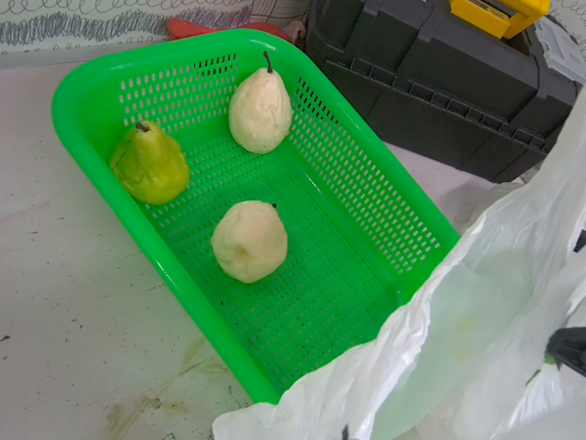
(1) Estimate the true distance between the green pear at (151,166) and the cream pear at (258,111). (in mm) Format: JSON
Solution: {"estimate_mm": 127}
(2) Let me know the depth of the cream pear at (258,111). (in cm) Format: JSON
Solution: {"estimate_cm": 42}
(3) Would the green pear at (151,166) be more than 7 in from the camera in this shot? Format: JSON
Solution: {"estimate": true}
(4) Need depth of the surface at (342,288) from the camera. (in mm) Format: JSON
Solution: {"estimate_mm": 421}
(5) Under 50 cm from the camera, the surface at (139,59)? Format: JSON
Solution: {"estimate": true}
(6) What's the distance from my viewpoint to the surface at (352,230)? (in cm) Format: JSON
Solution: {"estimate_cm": 46}
